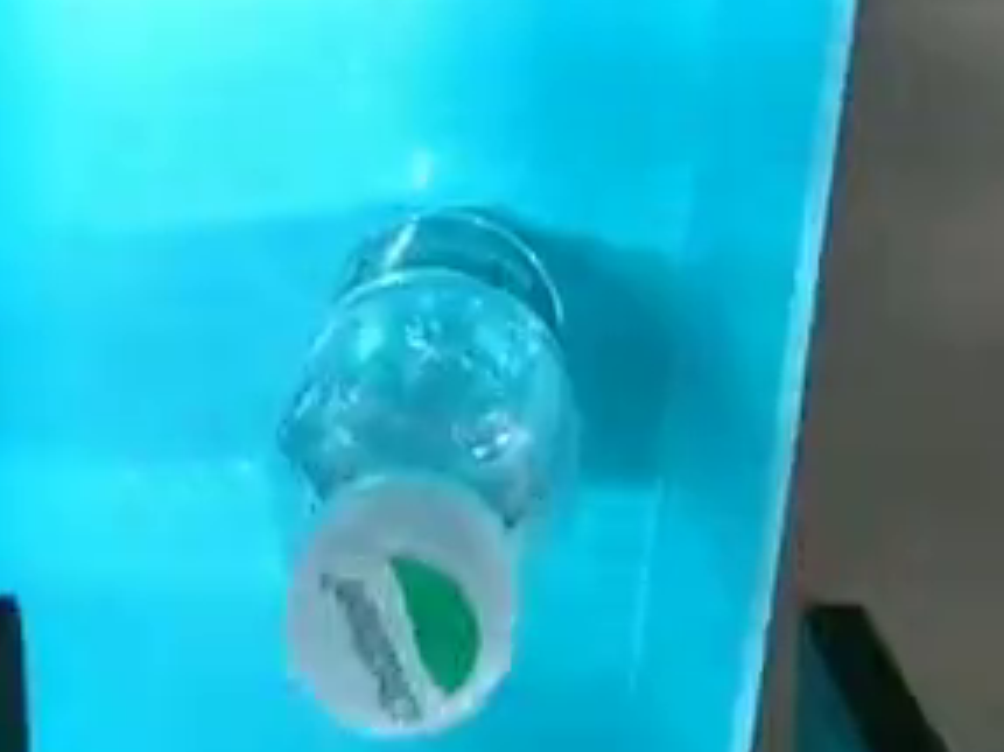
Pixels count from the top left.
nearer of the bottle and the white cap: the white cap
true width of the white cap: 3.0 cm
